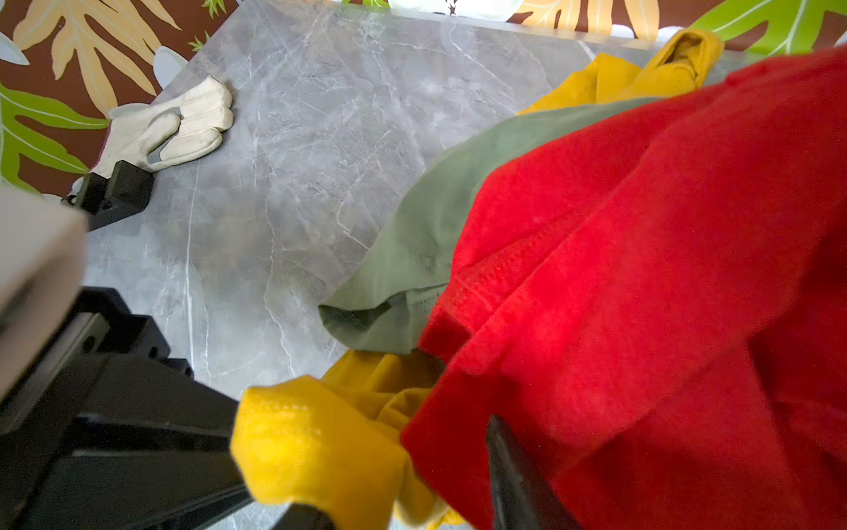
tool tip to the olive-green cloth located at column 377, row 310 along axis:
86 mm
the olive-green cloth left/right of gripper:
left
